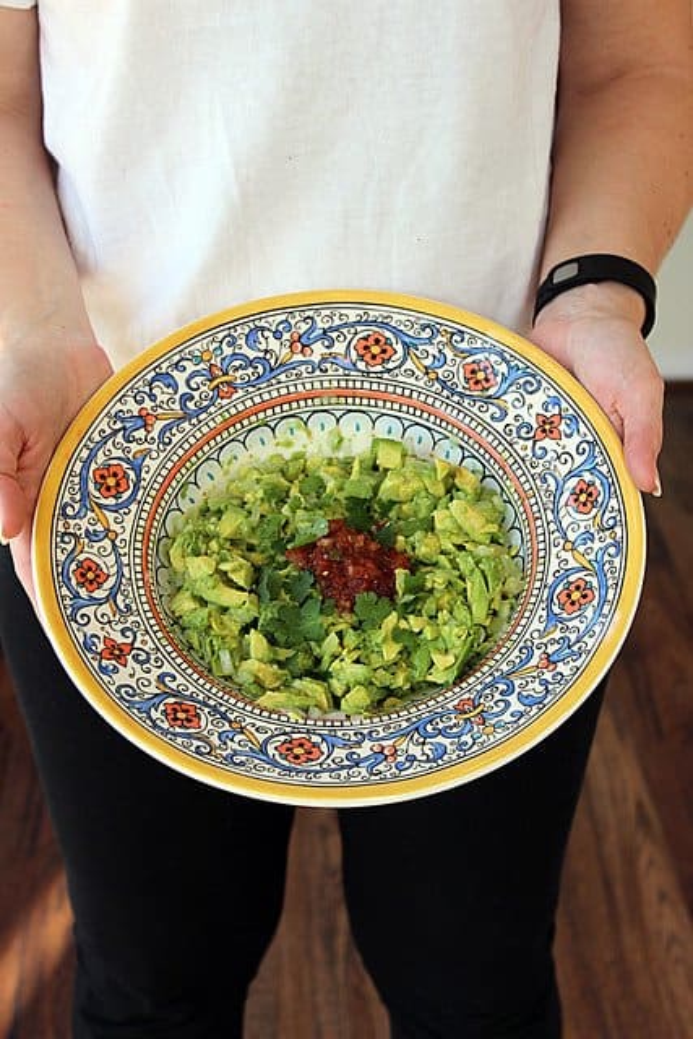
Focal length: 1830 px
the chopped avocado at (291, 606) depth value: 101 cm
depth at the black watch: 106 cm
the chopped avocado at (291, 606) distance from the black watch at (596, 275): 26 cm
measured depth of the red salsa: 101 cm
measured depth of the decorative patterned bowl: 109 cm
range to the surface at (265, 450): 109 cm
